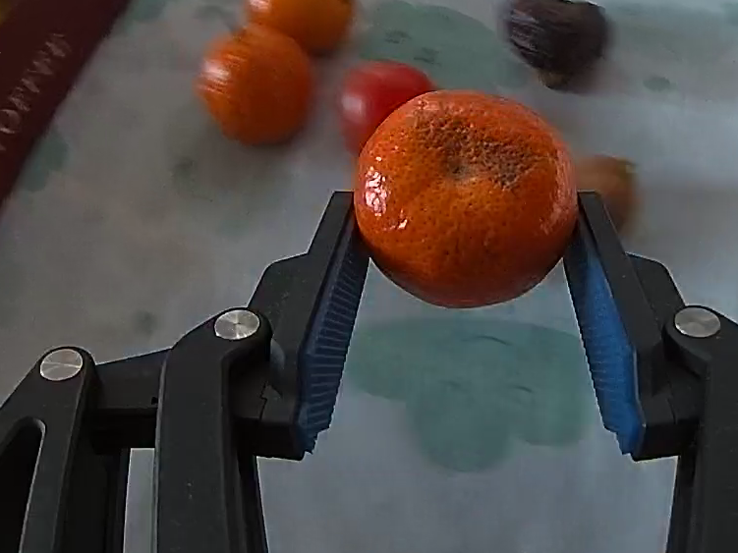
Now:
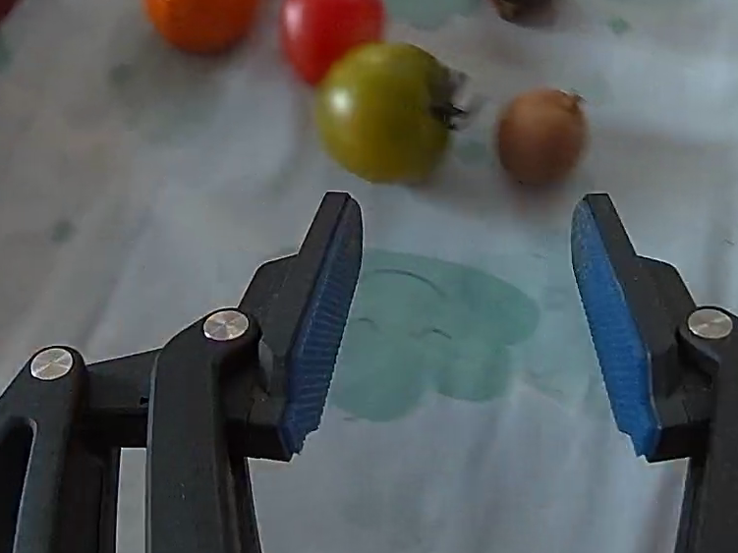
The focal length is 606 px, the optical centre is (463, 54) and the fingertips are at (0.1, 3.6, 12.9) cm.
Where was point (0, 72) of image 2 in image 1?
[59, 169]
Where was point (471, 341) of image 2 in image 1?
[549, 392]
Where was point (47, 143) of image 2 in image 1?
[118, 238]
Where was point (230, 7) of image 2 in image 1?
[288, 99]
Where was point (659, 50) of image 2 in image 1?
[697, 103]
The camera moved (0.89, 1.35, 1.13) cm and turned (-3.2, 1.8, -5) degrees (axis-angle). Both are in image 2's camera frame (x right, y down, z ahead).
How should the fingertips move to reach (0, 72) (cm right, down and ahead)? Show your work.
In image 1: (59, 169)
Lens distortion: too large to triangulate
Depth by eye: about 18.5 cm
Right of the camera: about -18.0 cm
Down from the camera: about 0.7 cm
Offset = (right, down, depth) - fingertips = (-18.0, 0.7, 18.5) - (0.1, 3.6, 12.9) = (-18.1, -2.9, 5.6) cm
Between the fingers? no
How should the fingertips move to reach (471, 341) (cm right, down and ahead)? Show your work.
In image 1: (549, 392)
Lens distortion: too large to triangulate
Depth by eye: about 13.4 cm
Right of the camera: about 0.2 cm
Down from the camera: about 6.9 cm
Offset = (right, down, depth) - fingertips = (0.2, 6.9, 13.4) - (0.1, 3.6, 12.9) = (0.1, 3.3, 0.5) cm
Between the fingers? no
